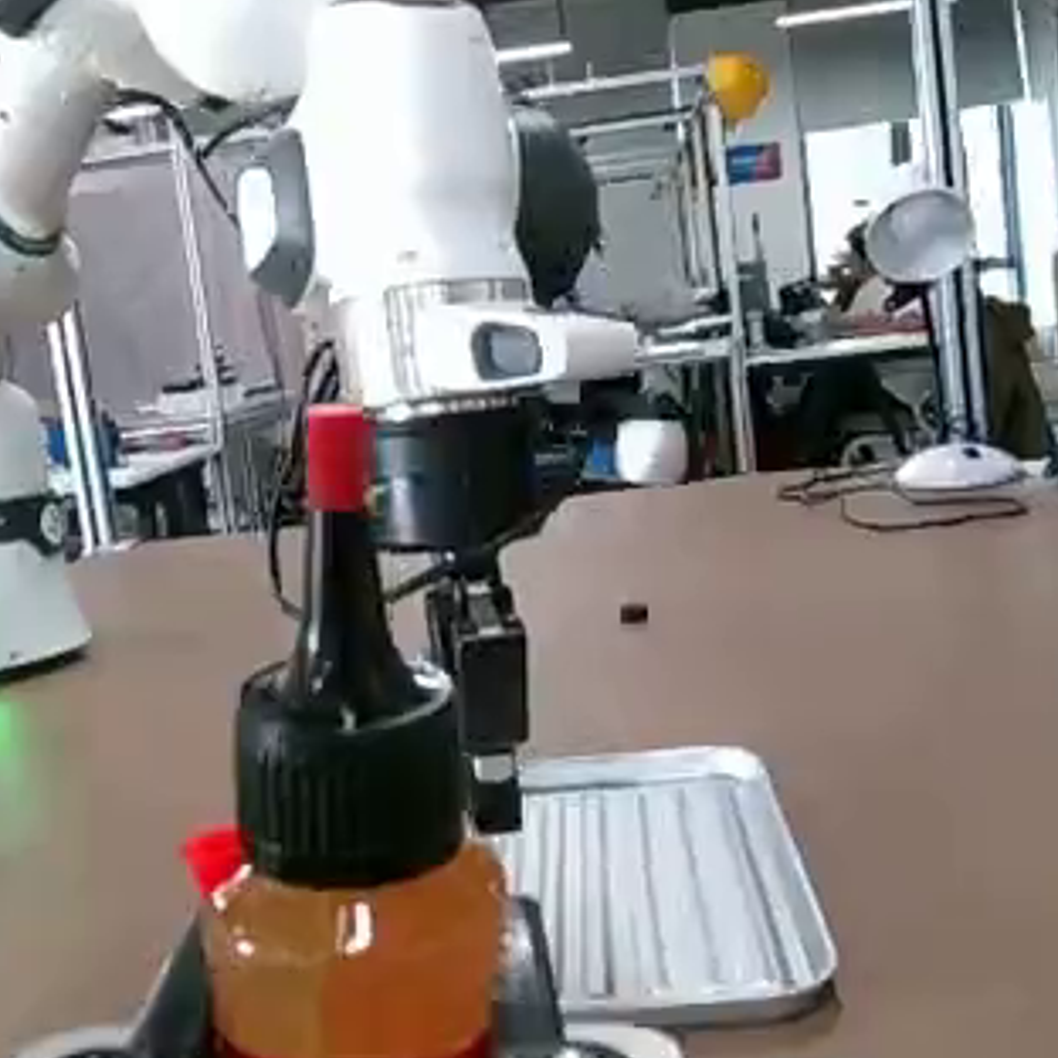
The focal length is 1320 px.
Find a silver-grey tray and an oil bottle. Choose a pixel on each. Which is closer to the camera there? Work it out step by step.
Silver-grey tray: pixel (659, 859), depth ≈ 59.8 cm
Oil bottle: pixel (350, 944), depth ≈ 11.4 cm
Compare the depths: 11.4 < 59.8
Closer: oil bottle
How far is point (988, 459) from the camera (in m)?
1.435
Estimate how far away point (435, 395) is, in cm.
53.0
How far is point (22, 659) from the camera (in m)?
1.098
